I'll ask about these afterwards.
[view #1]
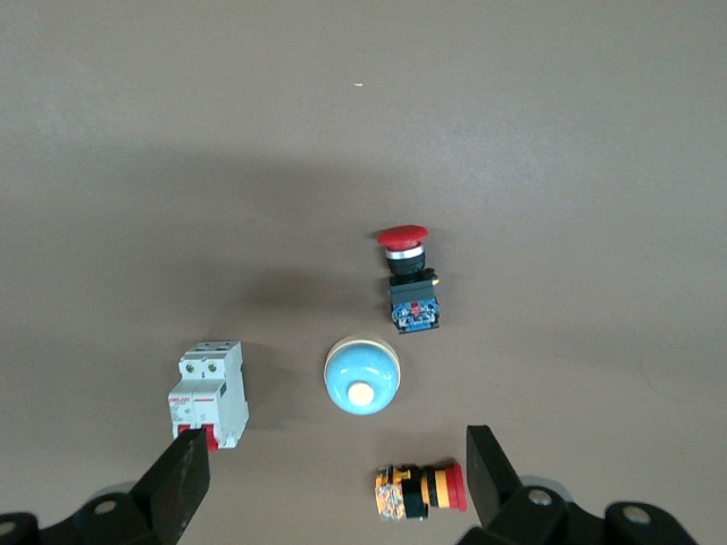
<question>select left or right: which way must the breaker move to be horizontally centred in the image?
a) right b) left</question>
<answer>a)</answer>
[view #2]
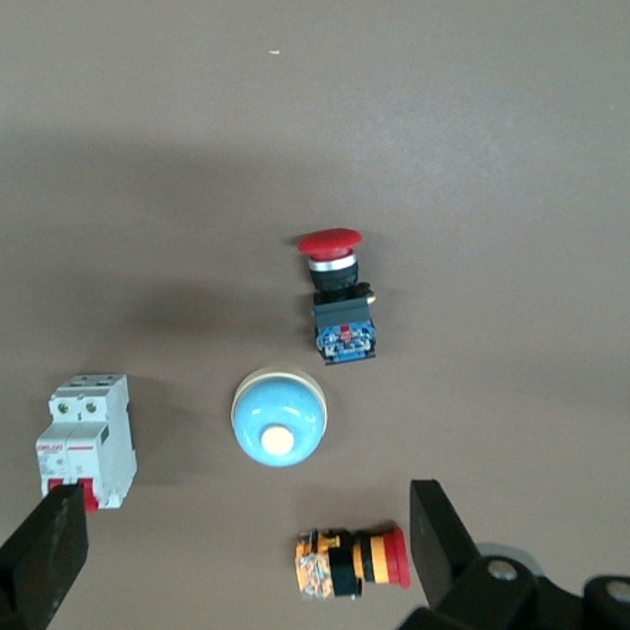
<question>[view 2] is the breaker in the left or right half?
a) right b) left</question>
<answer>b)</answer>
